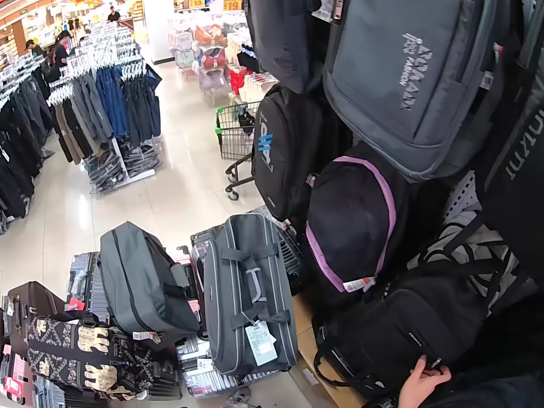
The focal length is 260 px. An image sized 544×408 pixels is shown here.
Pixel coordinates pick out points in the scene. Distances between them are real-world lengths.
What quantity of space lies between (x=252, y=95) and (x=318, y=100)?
1.642 m

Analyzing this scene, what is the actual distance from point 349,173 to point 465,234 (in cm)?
34.1

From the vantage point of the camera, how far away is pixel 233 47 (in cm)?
211.1

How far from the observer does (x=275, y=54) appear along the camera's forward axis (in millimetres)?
547

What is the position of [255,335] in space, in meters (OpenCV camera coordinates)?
(-0.038, 0.368, 0.656)

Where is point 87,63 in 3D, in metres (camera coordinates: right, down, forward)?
(-1.351, -1.052, 1.350)

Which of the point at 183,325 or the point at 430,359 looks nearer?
the point at 430,359

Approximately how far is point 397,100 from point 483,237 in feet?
1.256

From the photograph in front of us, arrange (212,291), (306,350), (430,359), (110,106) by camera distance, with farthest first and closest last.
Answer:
1. (110,106)
2. (306,350)
3. (212,291)
4. (430,359)

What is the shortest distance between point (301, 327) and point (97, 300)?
3.031 feet

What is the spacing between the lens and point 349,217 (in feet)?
1.915

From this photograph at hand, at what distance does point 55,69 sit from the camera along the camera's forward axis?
91.79 inches

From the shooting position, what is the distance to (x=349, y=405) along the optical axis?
83.1cm

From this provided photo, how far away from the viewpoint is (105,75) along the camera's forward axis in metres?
1.415

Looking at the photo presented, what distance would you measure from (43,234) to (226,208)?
1823mm

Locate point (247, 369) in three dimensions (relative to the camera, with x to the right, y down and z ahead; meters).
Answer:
(-0.060, 0.483, 0.640)

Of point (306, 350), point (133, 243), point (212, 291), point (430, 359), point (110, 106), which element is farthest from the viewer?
point (110, 106)

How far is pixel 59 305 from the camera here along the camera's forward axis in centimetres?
95.9

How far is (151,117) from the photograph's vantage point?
187.6 cm

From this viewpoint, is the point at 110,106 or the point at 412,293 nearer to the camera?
the point at 412,293

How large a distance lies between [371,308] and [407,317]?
139 millimetres

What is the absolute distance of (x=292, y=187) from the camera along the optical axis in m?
0.804

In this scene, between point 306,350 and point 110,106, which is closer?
point 306,350
